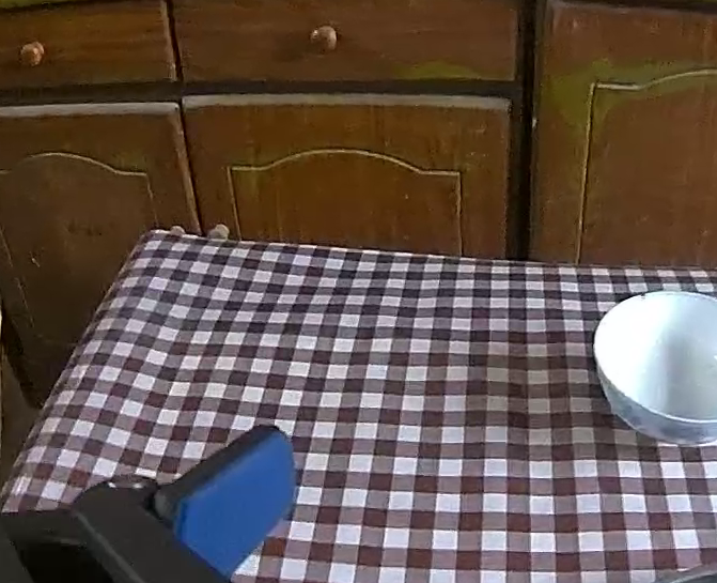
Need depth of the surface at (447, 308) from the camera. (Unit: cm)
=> 66.5 centimetres.
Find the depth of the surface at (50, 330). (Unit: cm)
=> 111.9 centimetres.
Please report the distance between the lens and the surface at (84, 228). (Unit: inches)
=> 38.9 inches.
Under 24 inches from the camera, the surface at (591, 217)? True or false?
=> False.
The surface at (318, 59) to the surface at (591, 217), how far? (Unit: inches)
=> 13.1 inches.
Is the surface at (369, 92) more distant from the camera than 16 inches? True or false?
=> True.
